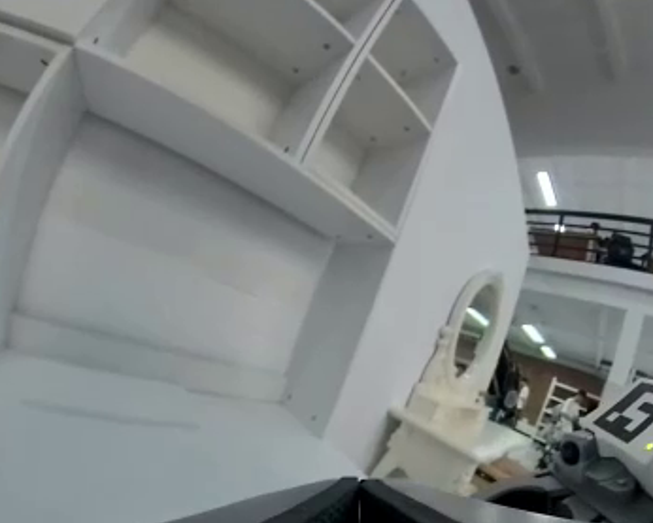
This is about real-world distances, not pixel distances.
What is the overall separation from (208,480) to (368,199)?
0.737m

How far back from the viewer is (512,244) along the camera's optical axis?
5.635ft

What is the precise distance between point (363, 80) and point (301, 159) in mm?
305

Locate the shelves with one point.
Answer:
[195,87]

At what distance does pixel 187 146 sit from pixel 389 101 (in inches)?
18.38

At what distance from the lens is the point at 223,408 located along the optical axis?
1.903ft

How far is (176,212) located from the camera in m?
0.622

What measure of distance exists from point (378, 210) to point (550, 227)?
440.0 cm

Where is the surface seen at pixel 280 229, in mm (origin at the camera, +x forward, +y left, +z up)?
(771, 121, 86)

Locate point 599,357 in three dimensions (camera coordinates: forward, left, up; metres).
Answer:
(3.702, -4.978, -1.432)

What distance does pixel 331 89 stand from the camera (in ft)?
1.811

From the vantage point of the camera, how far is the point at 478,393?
1.560 meters

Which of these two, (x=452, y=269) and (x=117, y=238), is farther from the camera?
(x=452, y=269)

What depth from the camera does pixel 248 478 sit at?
0.350 metres

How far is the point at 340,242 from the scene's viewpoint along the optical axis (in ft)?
2.739

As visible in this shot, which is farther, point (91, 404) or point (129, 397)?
point (129, 397)

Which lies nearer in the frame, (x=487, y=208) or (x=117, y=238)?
(x=117, y=238)

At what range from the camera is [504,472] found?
2.498 ft
